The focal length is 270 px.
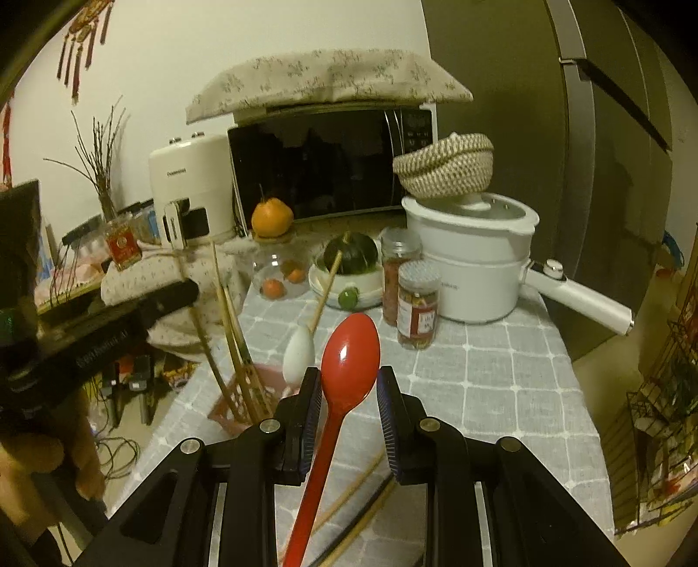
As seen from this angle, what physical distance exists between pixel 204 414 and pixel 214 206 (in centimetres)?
48.6

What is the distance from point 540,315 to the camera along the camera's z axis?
40.5cm

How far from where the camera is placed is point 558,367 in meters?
0.306

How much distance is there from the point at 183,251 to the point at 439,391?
64.2cm

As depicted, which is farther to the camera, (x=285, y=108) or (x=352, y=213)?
(x=352, y=213)

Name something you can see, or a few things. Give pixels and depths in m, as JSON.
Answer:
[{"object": "glossy red spoon", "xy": [345, 371], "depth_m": 0.113}]

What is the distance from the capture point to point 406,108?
0.457 metres

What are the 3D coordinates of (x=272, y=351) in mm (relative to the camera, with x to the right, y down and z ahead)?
(-123, 69, 406)

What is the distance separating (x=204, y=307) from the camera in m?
0.614

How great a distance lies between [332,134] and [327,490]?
59.2 cm

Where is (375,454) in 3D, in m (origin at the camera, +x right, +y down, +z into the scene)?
(0.027, 0.160, 0.260)

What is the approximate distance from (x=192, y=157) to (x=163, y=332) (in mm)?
465

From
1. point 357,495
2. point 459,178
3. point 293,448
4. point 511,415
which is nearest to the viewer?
point 293,448

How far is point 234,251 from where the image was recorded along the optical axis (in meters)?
0.591

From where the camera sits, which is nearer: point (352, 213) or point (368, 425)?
point (368, 425)

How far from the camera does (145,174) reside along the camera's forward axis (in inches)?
24.96

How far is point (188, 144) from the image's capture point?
0.455 metres

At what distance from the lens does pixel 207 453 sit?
0.212 feet
